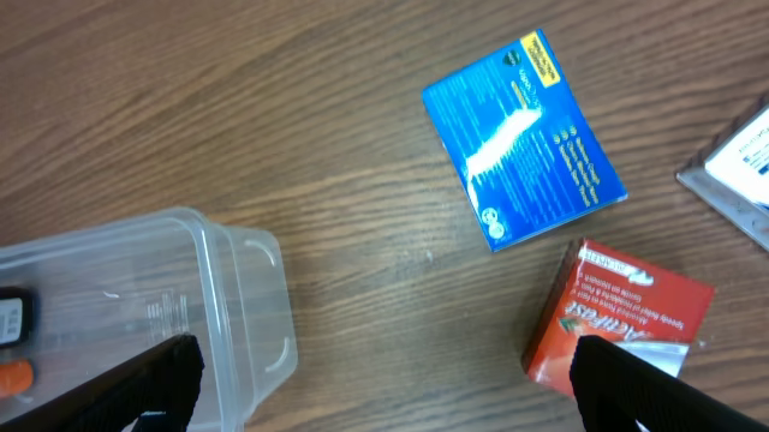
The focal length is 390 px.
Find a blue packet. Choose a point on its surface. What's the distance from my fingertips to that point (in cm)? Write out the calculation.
Where the fingertips would meet: at (380, 357), depth ≈ 9.5 cm
Blue packet: at (537, 174), depth ≈ 23.0 cm
Ahead = object depth - fingertip depth = 23.0 - 9.5 = 13.5 cm
Right of the fingertips ≈ 9.3 cm
Down from the fingertips ≈ -5.8 cm
Distance = sqrt(ahead^2 + right^2 + down^2) = sqrt(13.5^2 + 9.3^2 + (-5.8)^2) = 17.4 cm
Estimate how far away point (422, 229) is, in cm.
27.4
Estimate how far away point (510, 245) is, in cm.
26.0
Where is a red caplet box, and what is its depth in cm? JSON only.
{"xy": [623, 300], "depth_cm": 21.3}
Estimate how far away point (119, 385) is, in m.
0.067
